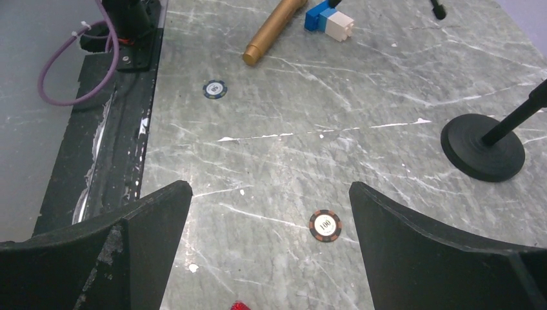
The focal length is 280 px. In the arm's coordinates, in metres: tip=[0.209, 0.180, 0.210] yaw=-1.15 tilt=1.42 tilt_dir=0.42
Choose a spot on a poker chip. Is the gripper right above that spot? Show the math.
Poker chip: pixel (325, 223)
Spot straight below the gripper: (270, 261)
Gap right in the picture ≈ 0.068 m
Gap up in the picture ≈ 0.046 m
Picture right, in the arm's axes = (cos(yaw), sin(yaw)) = (cos(-1.15), sin(-1.15)) = (0.408, -0.913)
Picture up, in the arm's axes = (-sin(yaw), cos(yaw)) = (0.913, 0.408)
Move = gap right × picture right + gap up × picture up = 0.068 × (0.408, -0.913) + 0.046 × (0.913, 0.408) = (0.070, -0.043) m
Target = tip + move = (0.209, 0.180) + (0.070, -0.043) = (0.279, 0.137) m
Length of the move = √(0.070² + (-0.043)²) = 0.082 m
Lined up (within 0.02 m)? 0.082 ≥ 0.02, so no
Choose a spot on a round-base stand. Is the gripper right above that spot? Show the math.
Round-base stand: pixel (491, 164)
Spot straight below the gripper: (270, 261)
Gap right in the picture ≈ 0.299 m
Gap up in the picture ≈ 0.125 m
Picture right, in the arm's axes = (cos(yaw), sin(yaw)) = (cos(-1.15), sin(-1.15)) = (0.408, -0.913)
Picture up, in the arm's axes = (-sin(yaw), cos(yaw)) = (0.913, 0.408)
Move = gap right × picture right + gap up × picture up = 0.299 × (0.408, -0.913) + 0.125 × (0.913, 0.408) = (0.236, -0.222) m
Target = tip + move = (0.209, 0.180) + (0.236, -0.222) = (0.445, -0.042) m
Length of the move = √(0.236² + (-0.222)²) = 0.324 m
Lined up (within 0.02 m)? 0.324 ≥ 0.02, so no
